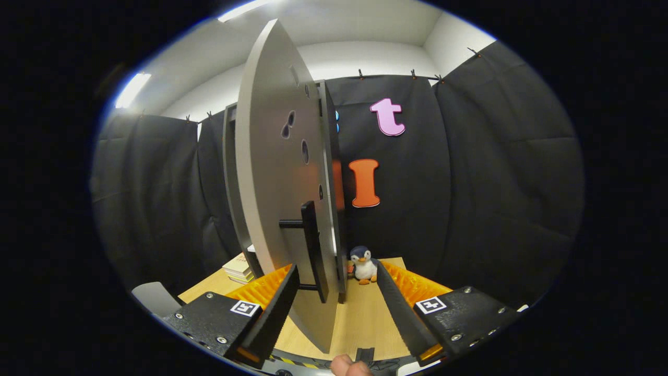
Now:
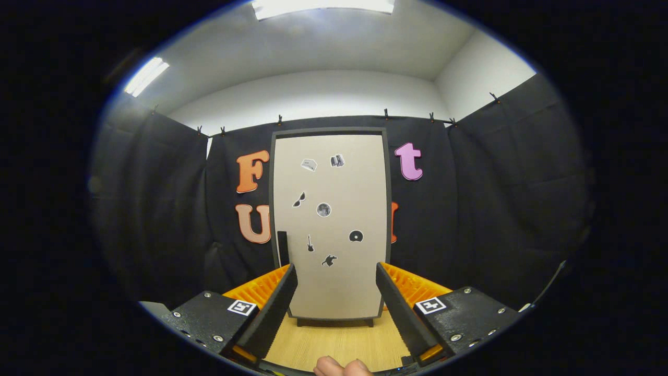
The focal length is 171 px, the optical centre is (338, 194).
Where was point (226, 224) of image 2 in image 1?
[220, 198]
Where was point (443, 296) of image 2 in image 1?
on the gripper
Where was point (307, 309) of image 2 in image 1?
hidden
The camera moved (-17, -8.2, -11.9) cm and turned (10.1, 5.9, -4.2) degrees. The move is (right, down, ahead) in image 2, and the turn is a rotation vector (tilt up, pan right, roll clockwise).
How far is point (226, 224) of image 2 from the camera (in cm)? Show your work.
Match in image 1: (220, 198)
Lens distortion: too large to triangulate
Depth ≈ 101.4 cm
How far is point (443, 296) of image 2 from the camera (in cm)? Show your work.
Match in image 1: it moves with the camera, so can't triangulate
Depth ≈ 7.0 cm
